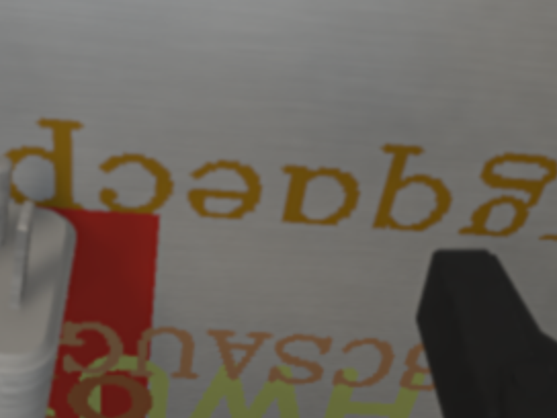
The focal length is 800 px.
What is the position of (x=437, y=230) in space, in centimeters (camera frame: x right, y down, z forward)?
(3.0, 0.4, 15.3)

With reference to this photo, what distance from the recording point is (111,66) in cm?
12.6

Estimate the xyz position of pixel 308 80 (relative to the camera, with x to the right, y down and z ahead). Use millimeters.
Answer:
(5, -21, 130)

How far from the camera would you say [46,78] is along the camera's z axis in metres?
0.126

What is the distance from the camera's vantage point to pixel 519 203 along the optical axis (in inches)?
5.93

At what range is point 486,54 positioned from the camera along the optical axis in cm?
13.0

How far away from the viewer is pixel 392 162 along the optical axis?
14.2 cm

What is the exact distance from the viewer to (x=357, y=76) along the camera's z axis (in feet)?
0.429

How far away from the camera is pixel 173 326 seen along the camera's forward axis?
165mm

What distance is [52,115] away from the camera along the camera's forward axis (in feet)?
0.428

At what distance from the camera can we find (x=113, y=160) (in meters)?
0.137
